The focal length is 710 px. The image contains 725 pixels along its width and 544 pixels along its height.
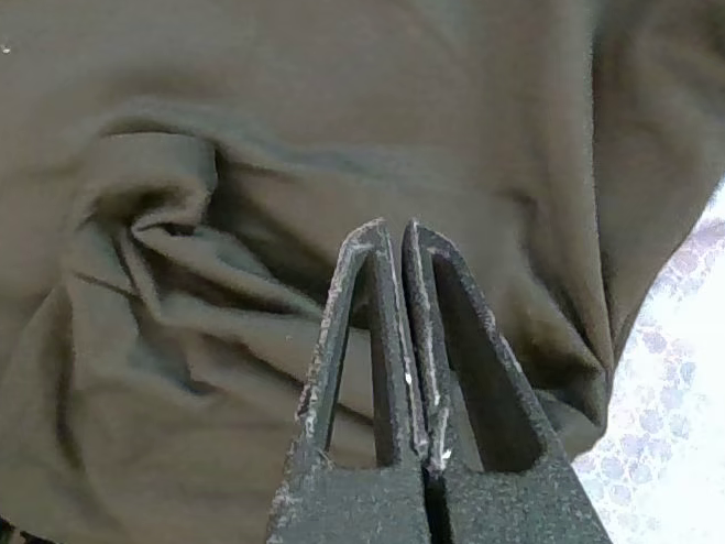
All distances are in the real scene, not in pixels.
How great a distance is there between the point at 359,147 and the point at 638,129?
0.243 ft

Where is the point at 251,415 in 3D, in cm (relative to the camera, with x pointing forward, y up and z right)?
(21.5, -4.3, -3.4)

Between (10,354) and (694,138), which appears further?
(10,354)

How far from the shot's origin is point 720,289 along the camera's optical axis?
0.198 metres

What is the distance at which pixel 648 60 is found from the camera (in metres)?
0.178

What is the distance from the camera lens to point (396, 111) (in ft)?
0.644

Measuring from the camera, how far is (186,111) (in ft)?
0.664

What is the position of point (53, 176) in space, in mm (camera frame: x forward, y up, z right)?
(214, 29, -95)

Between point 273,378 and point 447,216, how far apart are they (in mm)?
67

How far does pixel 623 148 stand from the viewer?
0.614ft

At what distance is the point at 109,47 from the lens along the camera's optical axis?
20.2 centimetres

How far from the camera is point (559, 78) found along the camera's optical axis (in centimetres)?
18.2

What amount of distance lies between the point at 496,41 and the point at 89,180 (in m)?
0.118

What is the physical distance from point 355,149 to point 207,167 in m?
0.042

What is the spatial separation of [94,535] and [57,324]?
0.097m

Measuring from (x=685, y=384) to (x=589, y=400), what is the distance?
0.111 feet

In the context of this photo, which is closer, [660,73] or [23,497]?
[660,73]

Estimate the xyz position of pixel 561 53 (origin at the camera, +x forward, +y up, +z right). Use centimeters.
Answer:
(18.0, 5.6, 5.1)

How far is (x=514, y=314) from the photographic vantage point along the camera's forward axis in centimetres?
19.6

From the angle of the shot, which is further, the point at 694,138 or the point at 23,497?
the point at 23,497

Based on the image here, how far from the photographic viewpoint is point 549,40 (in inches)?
7.14
